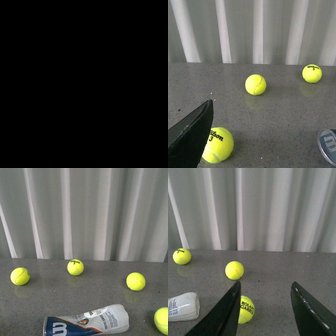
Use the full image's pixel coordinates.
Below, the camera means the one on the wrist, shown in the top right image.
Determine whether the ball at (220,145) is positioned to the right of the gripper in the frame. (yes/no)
no
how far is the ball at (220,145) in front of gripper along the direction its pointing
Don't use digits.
five inches
